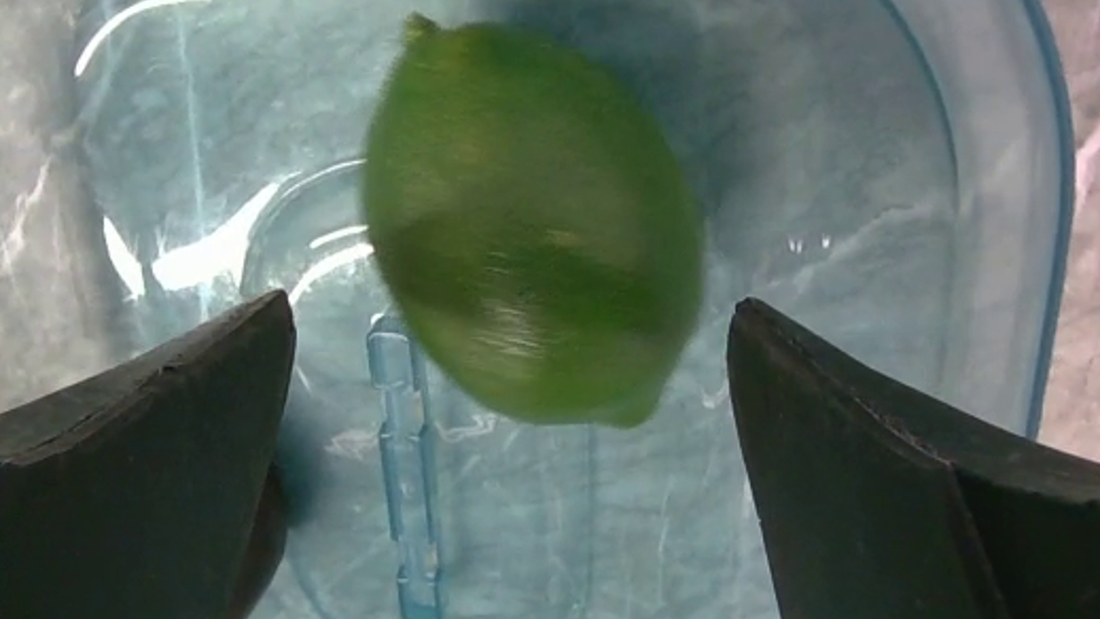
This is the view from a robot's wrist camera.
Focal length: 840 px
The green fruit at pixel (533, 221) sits 15.6 centimetres from the camera.
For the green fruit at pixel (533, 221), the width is 6.9 centimetres.
